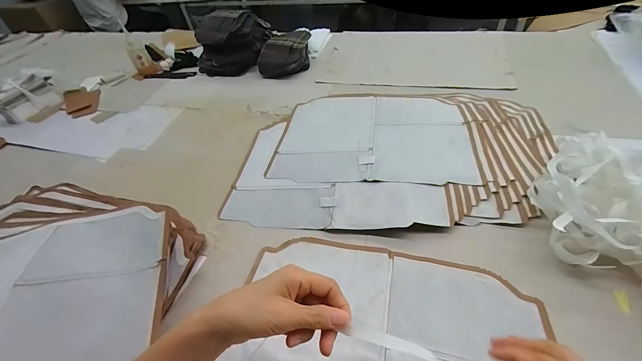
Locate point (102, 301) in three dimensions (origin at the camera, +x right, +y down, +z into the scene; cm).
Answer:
(-29.3, 16.3, 38.8)

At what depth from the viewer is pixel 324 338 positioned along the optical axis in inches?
10.55

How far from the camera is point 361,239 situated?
0.485m

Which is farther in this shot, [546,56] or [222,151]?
[546,56]

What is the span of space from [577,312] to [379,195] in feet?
1.008

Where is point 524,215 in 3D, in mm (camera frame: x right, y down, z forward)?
(334, 58, 473)

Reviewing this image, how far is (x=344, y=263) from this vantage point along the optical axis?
0.461 meters

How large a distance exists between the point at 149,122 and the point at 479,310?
93.4 cm

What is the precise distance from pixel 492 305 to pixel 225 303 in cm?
35.7

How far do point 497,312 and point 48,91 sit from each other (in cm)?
141.7

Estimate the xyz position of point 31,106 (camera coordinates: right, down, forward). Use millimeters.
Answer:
(-976, -248, 974)

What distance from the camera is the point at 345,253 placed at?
475 millimetres

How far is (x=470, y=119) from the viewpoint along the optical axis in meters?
0.644

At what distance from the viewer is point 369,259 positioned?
0.459 m

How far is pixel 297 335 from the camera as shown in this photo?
268 mm

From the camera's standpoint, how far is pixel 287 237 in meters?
0.500

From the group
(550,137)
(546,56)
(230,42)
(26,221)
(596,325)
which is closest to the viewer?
(596,325)

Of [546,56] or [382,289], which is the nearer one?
[382,289]

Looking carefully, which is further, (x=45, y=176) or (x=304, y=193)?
(x=45, y=176)

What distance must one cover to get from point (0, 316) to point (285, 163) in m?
0.473

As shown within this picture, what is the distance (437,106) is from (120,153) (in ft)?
2.687

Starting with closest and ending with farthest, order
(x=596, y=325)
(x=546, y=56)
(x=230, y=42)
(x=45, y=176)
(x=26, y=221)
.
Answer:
1. (x=596, y=325)
2. (x=26, y=221)
3. (x=45, y=176)
4. (x=546, y=56)
5. (x=230, y=42)

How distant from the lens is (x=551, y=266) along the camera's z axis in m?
0.428
